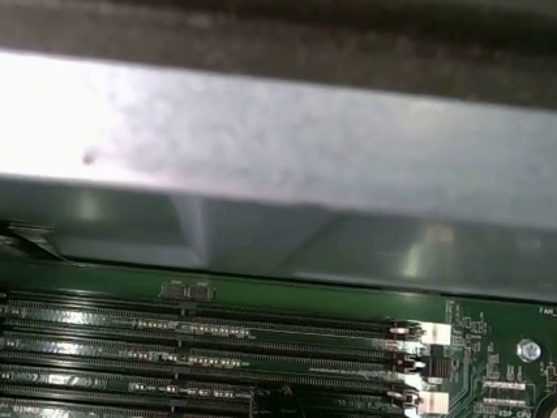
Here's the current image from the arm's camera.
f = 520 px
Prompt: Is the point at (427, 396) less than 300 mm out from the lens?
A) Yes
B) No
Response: A) Yes

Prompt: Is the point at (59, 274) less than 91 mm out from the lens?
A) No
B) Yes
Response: A) No

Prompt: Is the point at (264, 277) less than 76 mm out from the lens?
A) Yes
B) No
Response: B) No

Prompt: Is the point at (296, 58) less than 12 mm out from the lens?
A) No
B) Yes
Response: A) No

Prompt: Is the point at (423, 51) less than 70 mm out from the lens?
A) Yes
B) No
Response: A) Yes

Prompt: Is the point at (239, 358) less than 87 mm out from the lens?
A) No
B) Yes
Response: A) No

